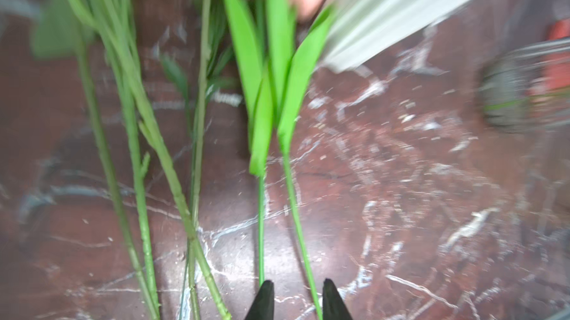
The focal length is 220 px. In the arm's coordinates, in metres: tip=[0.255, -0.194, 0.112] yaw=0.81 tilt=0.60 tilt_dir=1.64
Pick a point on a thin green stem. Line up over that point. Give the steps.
Thin green stem: at (294, 207)
Spot straight below the gripper: (249, 225)
Gap right in the image: about 0.041 m
Gap up in the image: about 0.010 m
Image right, in the arm's axes = (cos(yaw), sin(yaw)) = (cos(0.81), sin(0.81)) = (0.689, 0.724)
Image up, in the arm's axes = (-sin(yaw), cos(yaw)) = (-0.724, 0.689)
Move = gap right * image right + gap up * image up = 0.041 * (0.689, 0.724) + 0.010 * (-0.724, 0.689) = (0.021, 0.037) m
New position = tip + move = (0.255, -0.194) + (0.021, 0.037) = (0.276, -0.157) m
Distance to move = sqrt(0.021^2 + 0.037^2) = 0.043 m
Lined up before moving (within 0.02 m)? 0.043 >= 0.02, so no
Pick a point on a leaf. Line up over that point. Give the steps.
Leaf: at (309, 50)
Spot straight below the gripper: (249, 225)
Gap right in the image: about 0.041 m
Gap up in the image: about 0.130 m
Image right, in the arm's axes = (cos(yaw), sin(yaw)) = (cos(0.81), sin(0.81)) = (0.689, 0.724)
Image up, in the arm's axes = (-sin(yaw), cos(yaw)) = (-0.724, 0.689)
Move = gap right * image right + gap up * image up = 0.041 * (0.689, 0.724) + 0.130 * (-0.724, 0.689) = (-0.066, 0.119) m
New position = tip + move = (0.255, -0.194) + (-0.066, 0.119) = (0.189, -0.075) m
Distance to move = sqrt((-0.066)^2 + 0.119^2) = 0.136 m
Lined up before moving (within 0.02 m)? 0.136 >= 0.02, so no
